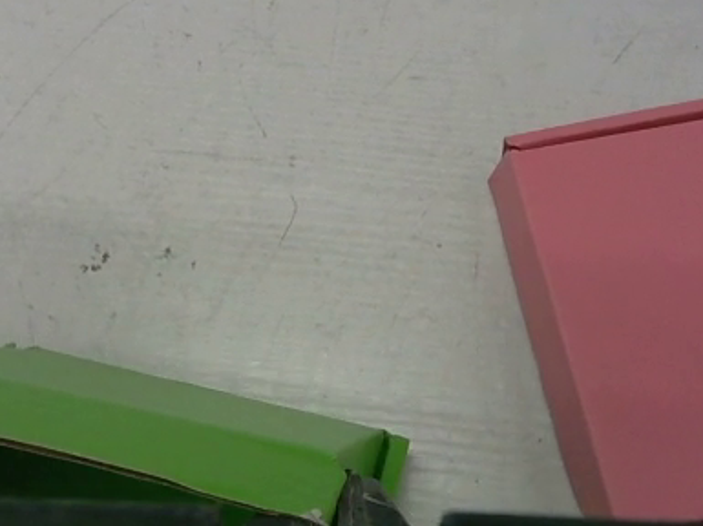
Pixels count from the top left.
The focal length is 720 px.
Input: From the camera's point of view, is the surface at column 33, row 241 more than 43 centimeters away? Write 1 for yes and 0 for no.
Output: 0
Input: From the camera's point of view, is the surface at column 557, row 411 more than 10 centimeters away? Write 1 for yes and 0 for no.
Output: 1
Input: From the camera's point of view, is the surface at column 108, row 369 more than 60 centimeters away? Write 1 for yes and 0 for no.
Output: 0
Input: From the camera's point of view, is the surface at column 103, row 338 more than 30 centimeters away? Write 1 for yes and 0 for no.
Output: 0
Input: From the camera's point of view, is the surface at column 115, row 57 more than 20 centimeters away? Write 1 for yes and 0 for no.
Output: 1
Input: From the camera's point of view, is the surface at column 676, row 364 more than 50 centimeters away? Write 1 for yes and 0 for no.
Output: 0
